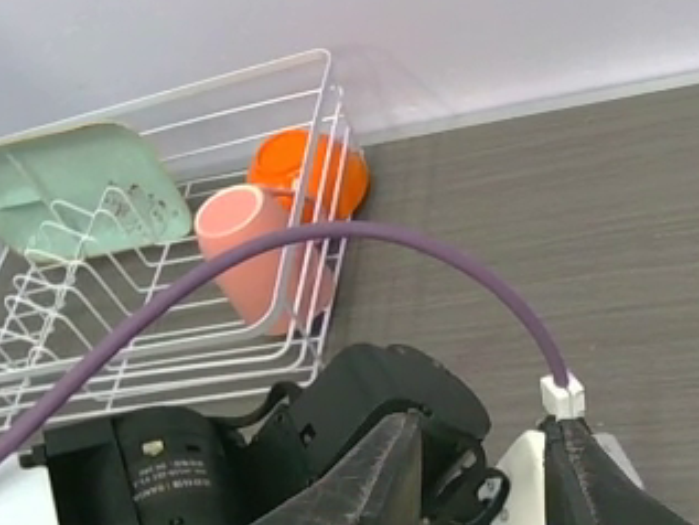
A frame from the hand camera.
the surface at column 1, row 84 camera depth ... 97 cm
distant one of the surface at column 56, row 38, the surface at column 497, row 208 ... The surface at column 56, row 38
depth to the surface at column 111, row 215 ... 88 cm
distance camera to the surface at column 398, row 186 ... 81 cm
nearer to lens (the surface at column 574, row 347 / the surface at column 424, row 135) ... The surface at column 574, row 347
